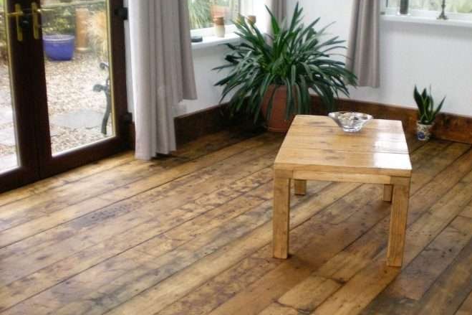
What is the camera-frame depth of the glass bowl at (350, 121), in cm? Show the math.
Edges: (328, 116), (372, 117)
Real span across the line of sight ~ 23.2 cm
Span in the image = sqrt((372 - 328)**2 + (117 - 116)**2) = 44 px
Focal length ~ 720 px
Distance from the camera = focal length * real span / span in the image = 720 * 23.2 / 44 = 379.6 cm
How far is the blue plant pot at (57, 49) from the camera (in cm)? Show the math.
Edges: (43, 47), (74, 47)
Real span across the line of sight ~ 17.8 cm
Span in the image = 74 - 43 = 31 px
Distance from the camera = focal length * real span / span in the image = 720 * 17.8 / 31 = 413.4 cm
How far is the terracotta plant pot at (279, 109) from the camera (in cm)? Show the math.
Edges: (271, 85), (283, 132)
Real span across the line of sight ~ 36.3 cm
Span in the image = sqrt((283 - 271)**2 + (132 - 85)**2) = 49 px
Distance from the camera = focal length * real span / span in the image = 720 * 36.3 / 49 = 533.4 cm
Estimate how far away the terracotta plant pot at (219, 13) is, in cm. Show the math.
Edges: (211, 13), (228, 13)
Real span across the line of sight ~ 12.9 cm
Span in the image = 228 - 211 = 17 px
Distance from the camera = focal length * real span / span in the image = 720 * 12.9 / 17 = 546.4 cm
